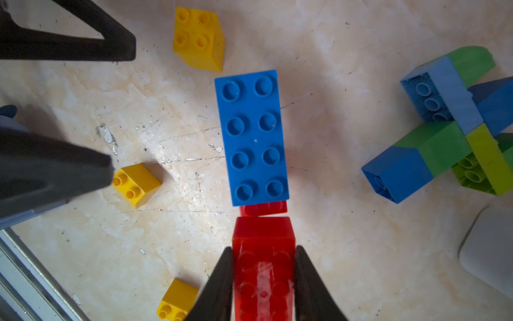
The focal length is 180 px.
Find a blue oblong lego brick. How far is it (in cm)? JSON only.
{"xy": [248, 95], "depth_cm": 9.0}
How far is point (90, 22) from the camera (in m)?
0.10
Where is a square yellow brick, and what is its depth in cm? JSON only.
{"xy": [198, 44], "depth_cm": 14.3}
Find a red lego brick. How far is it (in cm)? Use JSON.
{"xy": [275, 207], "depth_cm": 10.5}
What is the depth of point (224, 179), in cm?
19.5
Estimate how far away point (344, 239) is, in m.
0.20
